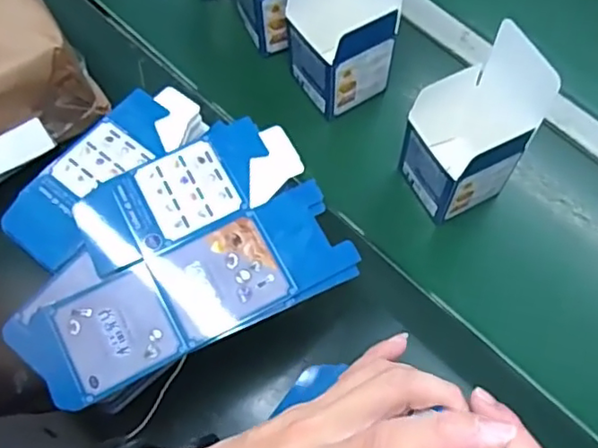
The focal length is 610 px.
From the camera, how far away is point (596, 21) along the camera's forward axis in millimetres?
752

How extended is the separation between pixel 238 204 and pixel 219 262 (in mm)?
51

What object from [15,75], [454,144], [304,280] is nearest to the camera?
[304,280]

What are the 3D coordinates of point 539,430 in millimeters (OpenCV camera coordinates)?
(231, 198, 552)

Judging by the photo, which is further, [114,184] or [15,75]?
[15,75]

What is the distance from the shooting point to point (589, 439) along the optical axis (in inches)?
20.77

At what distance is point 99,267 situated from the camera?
47.6 centimetres

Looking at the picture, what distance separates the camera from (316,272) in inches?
18.32

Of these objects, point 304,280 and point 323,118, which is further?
point 323,118

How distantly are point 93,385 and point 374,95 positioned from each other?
0.421 m

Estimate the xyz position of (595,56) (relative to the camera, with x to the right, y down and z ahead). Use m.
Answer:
(0.374, -0.209, 0.749)

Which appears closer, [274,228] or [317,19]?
[274,228]

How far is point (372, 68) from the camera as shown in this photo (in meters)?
0.640

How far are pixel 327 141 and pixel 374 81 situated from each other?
8.0cm

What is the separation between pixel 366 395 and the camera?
24.5cm

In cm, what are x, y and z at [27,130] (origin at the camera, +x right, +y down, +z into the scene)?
(-25.7, -8.8, 60.7)

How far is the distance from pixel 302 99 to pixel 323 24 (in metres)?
0.089

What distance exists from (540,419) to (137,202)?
416 mm

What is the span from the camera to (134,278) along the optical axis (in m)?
0.468

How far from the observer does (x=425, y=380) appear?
9.71 inches

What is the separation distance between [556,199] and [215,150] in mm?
362

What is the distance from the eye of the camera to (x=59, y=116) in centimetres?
63.9

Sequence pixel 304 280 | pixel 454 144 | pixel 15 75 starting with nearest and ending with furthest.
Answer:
pixel 304 280, pixel 15 75, pixel 454 144
